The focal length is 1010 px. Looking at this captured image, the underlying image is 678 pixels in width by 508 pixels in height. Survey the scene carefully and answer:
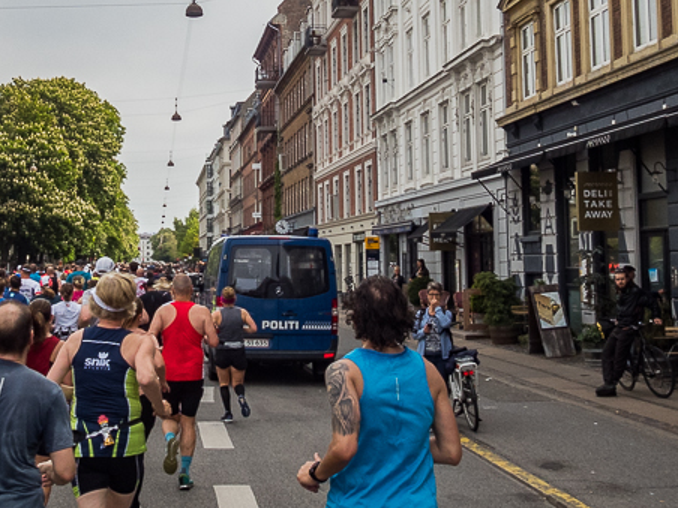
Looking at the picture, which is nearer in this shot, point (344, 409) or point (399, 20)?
point (344, 409)

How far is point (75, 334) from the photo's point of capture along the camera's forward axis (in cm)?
558

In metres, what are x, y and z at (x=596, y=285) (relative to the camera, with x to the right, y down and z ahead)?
(4.98, 0.58, 19.96)

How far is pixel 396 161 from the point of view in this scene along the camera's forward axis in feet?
125

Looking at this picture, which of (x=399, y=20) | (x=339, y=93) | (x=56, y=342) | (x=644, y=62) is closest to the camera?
(x=56, y=342)

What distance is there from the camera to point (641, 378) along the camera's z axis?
16823 millimetres

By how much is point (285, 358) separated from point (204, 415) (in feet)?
14.8

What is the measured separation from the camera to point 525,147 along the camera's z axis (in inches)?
948

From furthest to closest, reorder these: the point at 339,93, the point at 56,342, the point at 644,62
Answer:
the point at 339,93 > the point at 644,62 > the point at 56,342

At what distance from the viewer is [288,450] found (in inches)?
420

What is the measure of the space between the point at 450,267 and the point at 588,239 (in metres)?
11.1

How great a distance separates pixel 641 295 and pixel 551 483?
18.3 feet

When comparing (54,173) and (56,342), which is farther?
(54,173)

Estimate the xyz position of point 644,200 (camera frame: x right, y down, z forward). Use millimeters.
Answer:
(5698, -1041, 19101)

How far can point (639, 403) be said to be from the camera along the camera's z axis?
1417cm

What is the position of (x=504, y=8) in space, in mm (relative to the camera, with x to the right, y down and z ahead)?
(4146, -6169, 24926)

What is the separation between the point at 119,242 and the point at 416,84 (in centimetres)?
3783

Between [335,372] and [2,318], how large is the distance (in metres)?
1.37

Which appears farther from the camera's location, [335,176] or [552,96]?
[335,176]

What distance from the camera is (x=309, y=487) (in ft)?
12.4

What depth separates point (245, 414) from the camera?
13262 mm

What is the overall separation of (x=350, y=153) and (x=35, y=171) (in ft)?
57.3

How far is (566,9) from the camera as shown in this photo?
22071 mm
